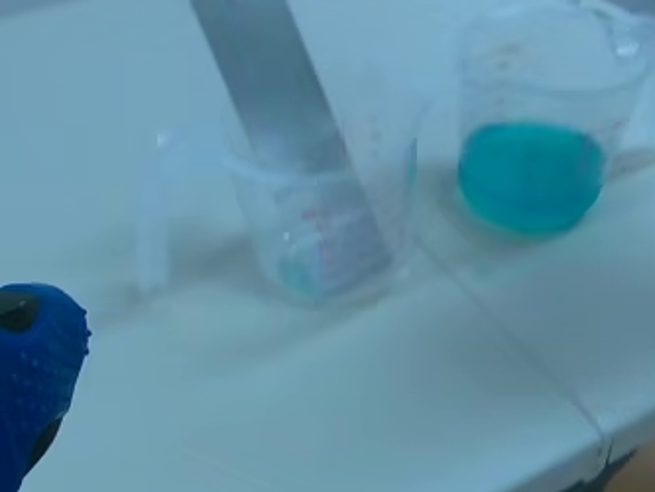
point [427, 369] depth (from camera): 34.2 centimetres
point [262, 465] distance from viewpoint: 30.6 centimetres
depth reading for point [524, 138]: 38.6 centimetres
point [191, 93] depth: 53.2 centimetres
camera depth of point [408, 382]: 33.6 centimetres
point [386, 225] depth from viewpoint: 36.5 centimetres
